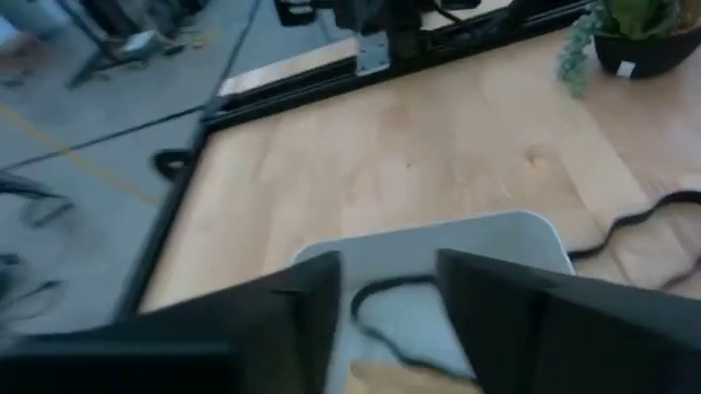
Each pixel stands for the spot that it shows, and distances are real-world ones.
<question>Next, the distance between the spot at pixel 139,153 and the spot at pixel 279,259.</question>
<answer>Estimated: 2619 millimetres.</answer>
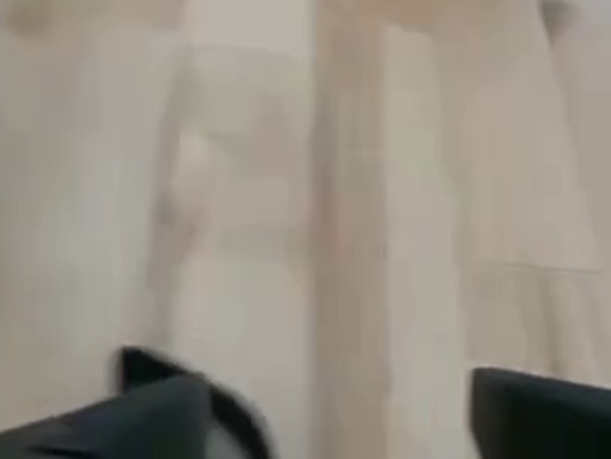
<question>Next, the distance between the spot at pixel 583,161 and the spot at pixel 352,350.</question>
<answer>Estimated: 113 millimetres.</answer>
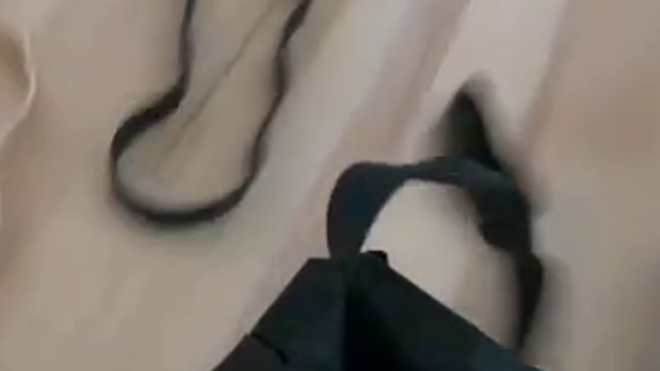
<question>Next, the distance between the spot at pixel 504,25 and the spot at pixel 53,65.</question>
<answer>Estimated: 188 millimetres.</answer>
